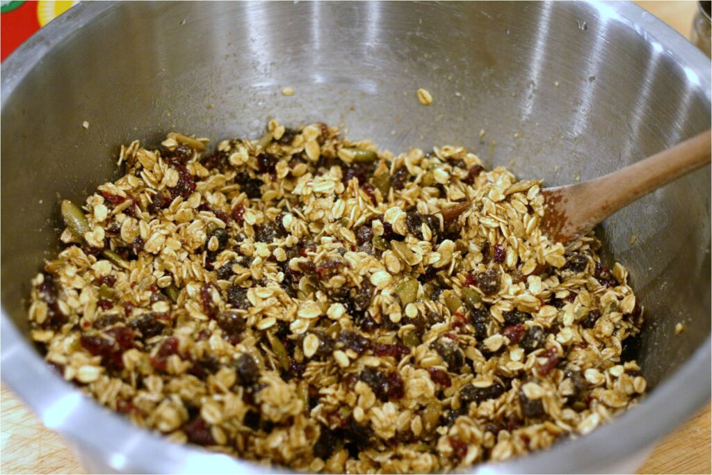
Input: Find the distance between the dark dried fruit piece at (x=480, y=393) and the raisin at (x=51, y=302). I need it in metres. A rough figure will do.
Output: Somewhere around 0.13 metres.
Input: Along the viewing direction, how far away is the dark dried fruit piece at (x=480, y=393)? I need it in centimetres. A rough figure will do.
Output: 32 centimetres from the camera.
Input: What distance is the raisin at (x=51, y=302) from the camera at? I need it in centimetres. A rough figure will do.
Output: 31 centimetres, roughly.
